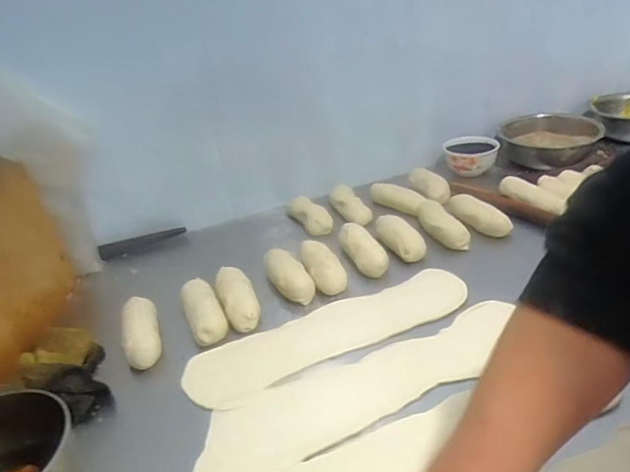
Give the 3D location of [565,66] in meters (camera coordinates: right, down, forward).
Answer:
(0.736, -0.500, 1.424)

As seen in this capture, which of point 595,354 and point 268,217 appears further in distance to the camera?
point 268,217

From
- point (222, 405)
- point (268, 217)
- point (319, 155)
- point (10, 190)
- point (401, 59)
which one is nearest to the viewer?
point (222, 405)

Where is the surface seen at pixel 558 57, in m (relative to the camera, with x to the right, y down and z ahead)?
(0.700, -0.514, 1.393)

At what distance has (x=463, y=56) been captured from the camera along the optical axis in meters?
1.209

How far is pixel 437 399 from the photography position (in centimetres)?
52.3

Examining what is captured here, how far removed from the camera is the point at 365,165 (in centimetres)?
134.7

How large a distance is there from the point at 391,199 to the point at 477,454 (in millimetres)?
641

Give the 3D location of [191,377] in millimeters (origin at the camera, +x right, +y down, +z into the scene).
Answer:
(-143, 165, 592)

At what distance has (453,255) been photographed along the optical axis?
2.482 ft

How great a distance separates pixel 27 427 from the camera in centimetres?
48.0

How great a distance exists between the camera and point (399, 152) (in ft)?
4.558

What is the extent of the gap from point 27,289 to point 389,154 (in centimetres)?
93.5

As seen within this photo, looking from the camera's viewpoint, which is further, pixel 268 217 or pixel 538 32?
pixel 538 32

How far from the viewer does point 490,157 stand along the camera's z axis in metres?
0.971

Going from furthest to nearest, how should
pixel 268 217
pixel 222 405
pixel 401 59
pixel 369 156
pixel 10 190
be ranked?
pixel 369 156, pixel 401 59, pixel 268 217, pixel 10 190, pixel 222 405

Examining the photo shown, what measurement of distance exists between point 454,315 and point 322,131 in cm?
60.4

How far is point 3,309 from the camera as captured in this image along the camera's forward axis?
2.046 feet

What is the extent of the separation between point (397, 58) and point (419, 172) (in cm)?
26.2

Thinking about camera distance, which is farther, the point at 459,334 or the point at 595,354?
the point at 459,334

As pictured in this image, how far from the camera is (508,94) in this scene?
4.605 feet

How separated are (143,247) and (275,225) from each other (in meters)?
0.234

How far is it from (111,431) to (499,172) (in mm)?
811
